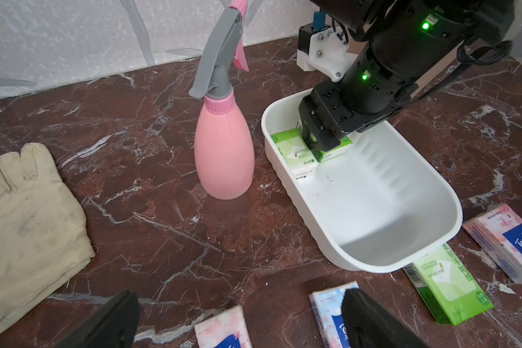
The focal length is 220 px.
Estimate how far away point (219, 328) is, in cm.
21.7
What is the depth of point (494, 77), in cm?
44.1
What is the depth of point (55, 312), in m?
0.252
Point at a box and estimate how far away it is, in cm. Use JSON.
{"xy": [327, 300], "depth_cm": 22.9}
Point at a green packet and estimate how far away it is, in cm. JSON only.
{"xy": [452, 294], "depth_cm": 22.8}
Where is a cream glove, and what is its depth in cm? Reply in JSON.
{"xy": [18, 213], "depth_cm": 30.6}
